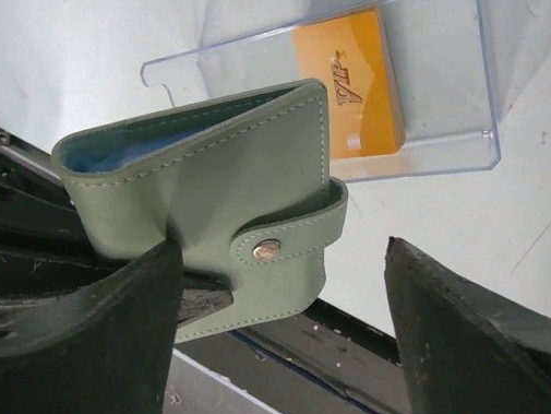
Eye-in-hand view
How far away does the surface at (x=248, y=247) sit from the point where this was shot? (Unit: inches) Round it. That's 6 inches.
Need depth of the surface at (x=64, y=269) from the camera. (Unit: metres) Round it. Roughly 0.14 metres.
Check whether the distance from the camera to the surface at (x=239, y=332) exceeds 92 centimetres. No
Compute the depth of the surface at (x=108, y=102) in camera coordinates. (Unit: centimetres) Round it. Close to 39 centimetres.
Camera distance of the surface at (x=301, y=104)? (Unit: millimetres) Close to 125 millimetres.
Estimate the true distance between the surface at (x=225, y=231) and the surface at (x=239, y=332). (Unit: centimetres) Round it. ~30 centimetres
